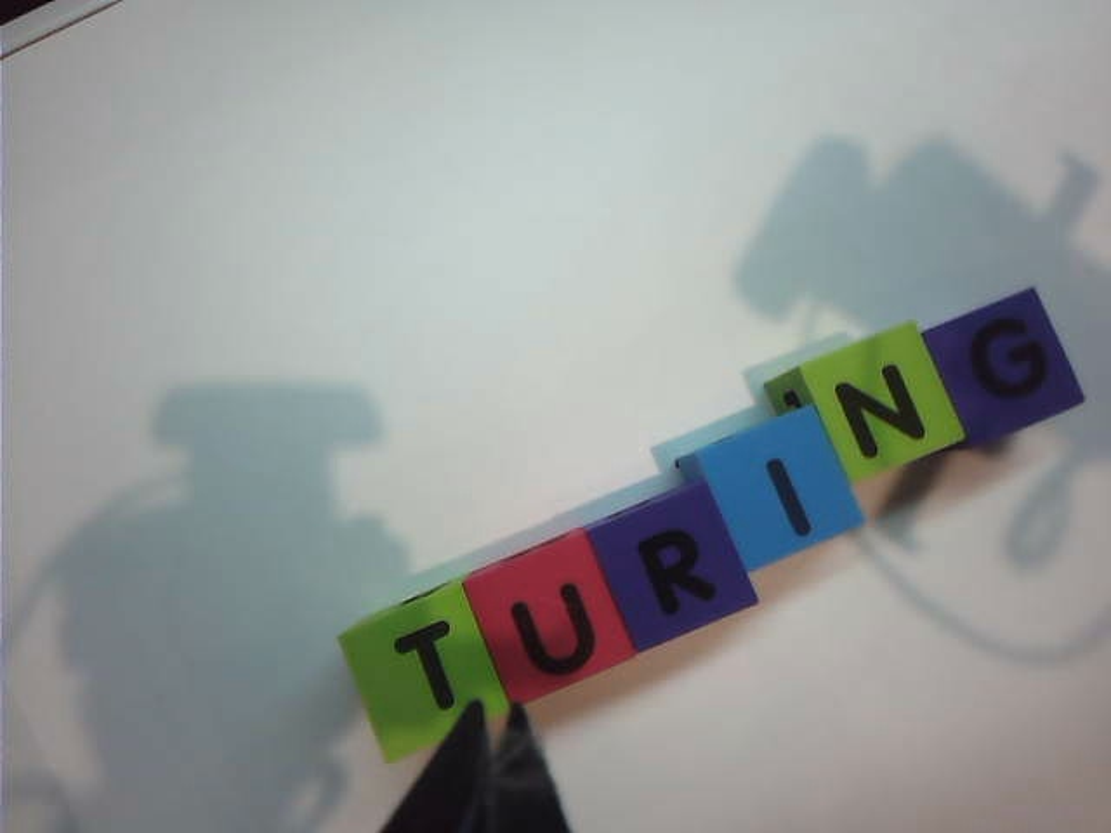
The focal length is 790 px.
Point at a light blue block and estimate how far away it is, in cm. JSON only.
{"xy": [776, 481], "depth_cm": 30.3}
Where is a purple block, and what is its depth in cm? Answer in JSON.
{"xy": [1009, 377], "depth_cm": 30.8}
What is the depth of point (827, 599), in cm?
35.0
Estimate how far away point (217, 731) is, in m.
0.341
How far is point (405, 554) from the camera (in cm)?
34.9
